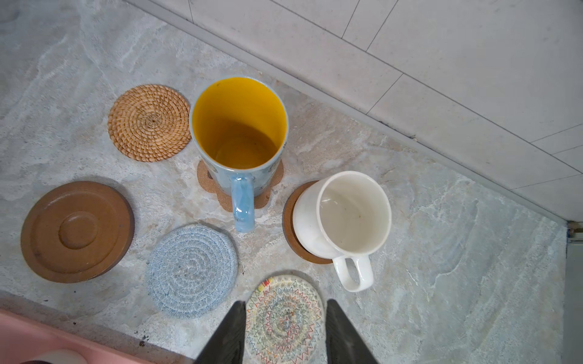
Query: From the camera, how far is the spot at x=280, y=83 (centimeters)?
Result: Roughly 33.1 cm
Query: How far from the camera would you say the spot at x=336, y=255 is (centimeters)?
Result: Roughly 22.0 cm
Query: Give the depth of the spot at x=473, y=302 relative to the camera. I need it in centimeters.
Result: Roughly 31.6 cm
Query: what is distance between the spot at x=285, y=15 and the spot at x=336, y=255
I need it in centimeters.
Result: Roughly 30.3 cm
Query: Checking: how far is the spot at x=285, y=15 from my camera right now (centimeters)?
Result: Roughly 28.2 cm
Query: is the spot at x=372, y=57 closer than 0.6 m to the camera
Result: Yes
